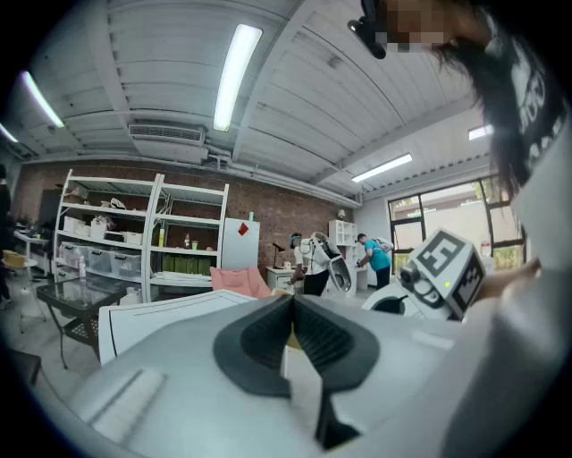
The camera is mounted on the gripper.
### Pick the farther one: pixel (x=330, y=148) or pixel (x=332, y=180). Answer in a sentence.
It's pixel (x=332, y=180).

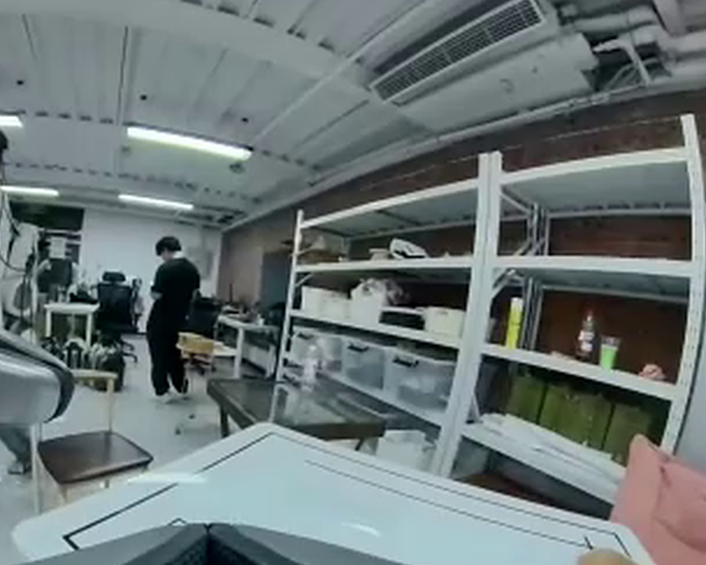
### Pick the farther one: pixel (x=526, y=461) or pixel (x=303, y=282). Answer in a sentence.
It's pixel (x=303, y=282).

